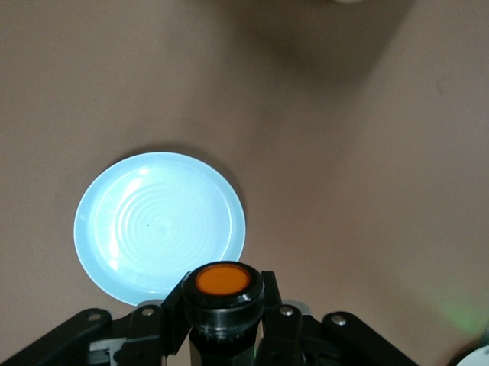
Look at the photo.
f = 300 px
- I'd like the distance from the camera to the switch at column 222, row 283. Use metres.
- Roughly 0.126 metres
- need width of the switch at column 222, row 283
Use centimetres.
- Roughly 3.2 centimetres
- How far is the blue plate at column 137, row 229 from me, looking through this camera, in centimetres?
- Roughly 33.6 centimetres
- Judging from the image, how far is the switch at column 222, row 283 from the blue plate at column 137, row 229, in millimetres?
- Roughly 239 millimetres
